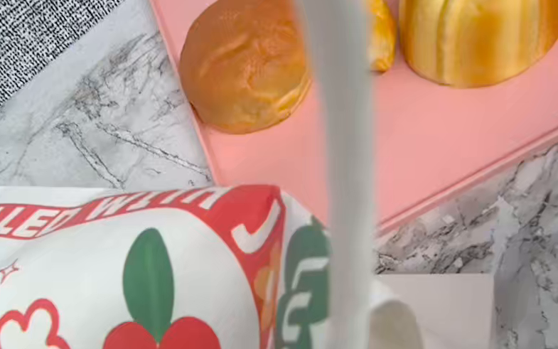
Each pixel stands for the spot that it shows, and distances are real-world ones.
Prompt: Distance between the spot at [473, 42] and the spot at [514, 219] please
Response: approximately 4 inches

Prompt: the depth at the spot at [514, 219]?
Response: approximately 9 inches

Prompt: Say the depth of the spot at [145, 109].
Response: approximately 15 inches

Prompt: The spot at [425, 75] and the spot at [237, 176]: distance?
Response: approximately 5 inches

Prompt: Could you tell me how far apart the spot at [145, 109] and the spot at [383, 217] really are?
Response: approximately 8 inches

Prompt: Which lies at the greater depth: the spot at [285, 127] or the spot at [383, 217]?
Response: the spot at [285, 127]

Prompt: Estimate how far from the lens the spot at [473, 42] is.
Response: approximately 11 inches

